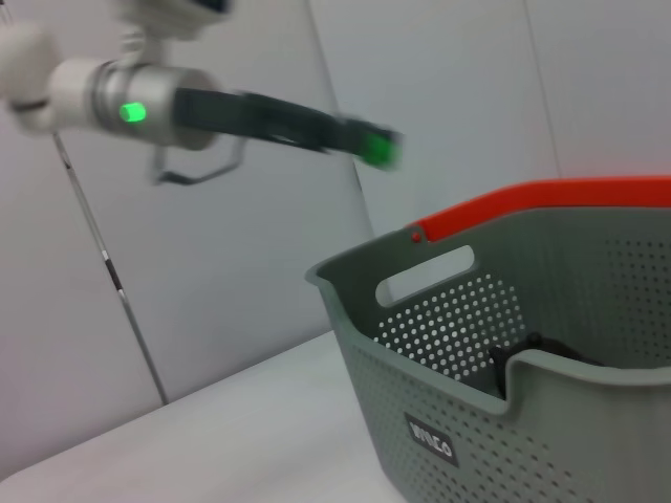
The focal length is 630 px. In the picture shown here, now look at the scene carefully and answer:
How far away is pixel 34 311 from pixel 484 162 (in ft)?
1.955

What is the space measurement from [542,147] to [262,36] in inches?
17.62

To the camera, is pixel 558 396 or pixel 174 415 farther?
pixel 174 415

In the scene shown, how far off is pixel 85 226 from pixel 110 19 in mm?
266

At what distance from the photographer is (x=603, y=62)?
0.530m

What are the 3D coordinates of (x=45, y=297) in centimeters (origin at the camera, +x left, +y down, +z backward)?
(38.4, 5.5, -83.1)

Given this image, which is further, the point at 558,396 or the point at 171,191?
the point at 171,191

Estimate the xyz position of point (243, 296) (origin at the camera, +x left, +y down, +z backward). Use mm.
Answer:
(144, 61, -928)

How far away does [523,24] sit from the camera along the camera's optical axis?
1.937 ft

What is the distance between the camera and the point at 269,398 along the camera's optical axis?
31.53 inches

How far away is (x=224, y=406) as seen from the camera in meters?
0.819

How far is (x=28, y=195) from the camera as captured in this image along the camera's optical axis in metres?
0.805

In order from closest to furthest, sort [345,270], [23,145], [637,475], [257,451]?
[637,475], [345,270], [257,451], [23,145]

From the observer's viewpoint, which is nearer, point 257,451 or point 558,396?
point 558,396

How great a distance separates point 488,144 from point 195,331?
0.487 meters

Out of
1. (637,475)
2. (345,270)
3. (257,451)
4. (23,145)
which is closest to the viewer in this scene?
(637,475)

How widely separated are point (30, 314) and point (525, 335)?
24.22 inches

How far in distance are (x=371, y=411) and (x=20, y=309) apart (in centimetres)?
53.6

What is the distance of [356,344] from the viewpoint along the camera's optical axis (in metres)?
0.456

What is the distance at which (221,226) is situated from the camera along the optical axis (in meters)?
0.902

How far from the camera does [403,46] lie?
75.4cm

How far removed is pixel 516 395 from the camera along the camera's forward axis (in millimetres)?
303

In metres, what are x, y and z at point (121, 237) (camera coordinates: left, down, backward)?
(0.295, -0.023, -0.854)
